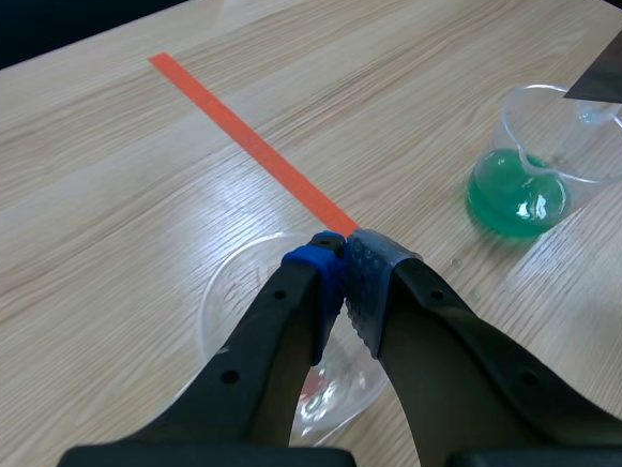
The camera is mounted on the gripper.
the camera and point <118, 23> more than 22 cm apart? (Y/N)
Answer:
Y
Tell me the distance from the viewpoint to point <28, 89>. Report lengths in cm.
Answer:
Looks like 37.6 cm.
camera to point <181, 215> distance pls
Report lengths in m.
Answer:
About 0.320 m.
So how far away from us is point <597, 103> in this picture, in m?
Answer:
0.284 m.
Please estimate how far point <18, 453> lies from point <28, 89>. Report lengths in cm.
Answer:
Somewhere around 30.5 cm.
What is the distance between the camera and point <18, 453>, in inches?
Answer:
It's roughly 9.0 in from the lens.
